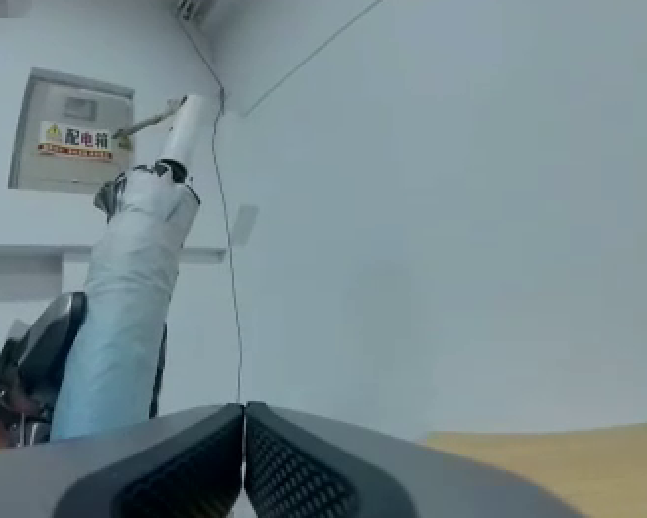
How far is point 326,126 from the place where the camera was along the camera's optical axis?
1049mm

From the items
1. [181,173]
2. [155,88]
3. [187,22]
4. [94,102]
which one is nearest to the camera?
[181,173]

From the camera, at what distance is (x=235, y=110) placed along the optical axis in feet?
4.448

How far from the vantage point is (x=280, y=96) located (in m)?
1.183

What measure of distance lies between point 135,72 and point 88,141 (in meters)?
0.471

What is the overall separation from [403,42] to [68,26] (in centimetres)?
144.3

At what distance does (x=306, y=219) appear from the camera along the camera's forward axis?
1.103 metres

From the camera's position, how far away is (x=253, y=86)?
1.279 metres

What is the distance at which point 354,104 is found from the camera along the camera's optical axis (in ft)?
3.216

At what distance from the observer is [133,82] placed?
1.069m

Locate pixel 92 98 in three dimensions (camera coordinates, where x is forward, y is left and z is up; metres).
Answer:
(0.928, 0.933, 0.698)

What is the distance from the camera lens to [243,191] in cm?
127.0

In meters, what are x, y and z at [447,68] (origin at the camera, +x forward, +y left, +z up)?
(0.791, -0.380, 0.542)

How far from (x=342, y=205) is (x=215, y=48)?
1.336 meters

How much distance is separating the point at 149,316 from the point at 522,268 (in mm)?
812

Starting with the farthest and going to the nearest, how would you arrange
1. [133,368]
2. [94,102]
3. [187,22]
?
1. [187,22]
2. [94,102]
3. [133,368]

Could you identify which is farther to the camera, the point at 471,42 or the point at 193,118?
the point at 471,42

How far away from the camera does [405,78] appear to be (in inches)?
34.20

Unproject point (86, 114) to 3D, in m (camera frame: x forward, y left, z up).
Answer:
(0.898, 0.926, 0.607)

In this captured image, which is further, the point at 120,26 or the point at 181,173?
the point at 120,26

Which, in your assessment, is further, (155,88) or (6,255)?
(155,88)

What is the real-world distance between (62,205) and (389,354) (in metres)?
1.172

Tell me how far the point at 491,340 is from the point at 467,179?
0.416m
